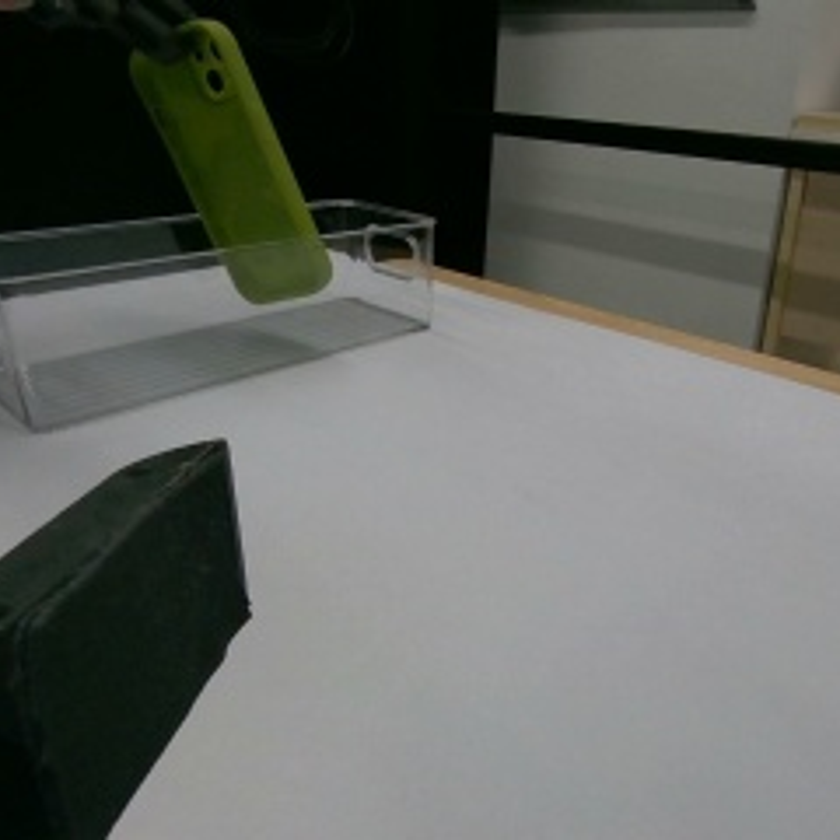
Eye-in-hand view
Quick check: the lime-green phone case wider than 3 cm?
yes
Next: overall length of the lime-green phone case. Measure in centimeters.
The object referred to as the lime-green phone case is roughly 13.7 cm long.
